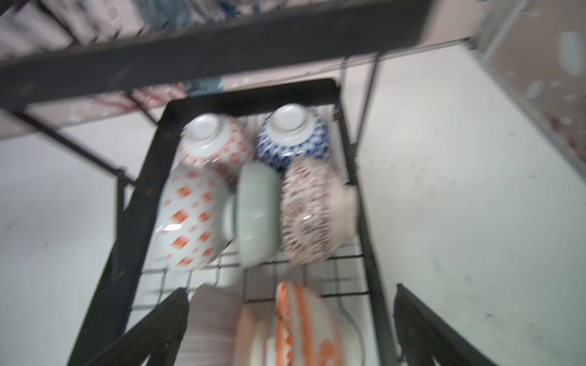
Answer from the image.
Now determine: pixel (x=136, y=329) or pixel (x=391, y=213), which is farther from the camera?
Pixel (x=391, y=213) is the more distant one.

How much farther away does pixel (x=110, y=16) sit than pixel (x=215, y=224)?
Estimated 15.7 cm.

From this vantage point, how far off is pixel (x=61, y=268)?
About 30.6 cm.

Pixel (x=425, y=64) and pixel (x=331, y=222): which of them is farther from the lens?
Pixel (x=425, y=64), I'd say.

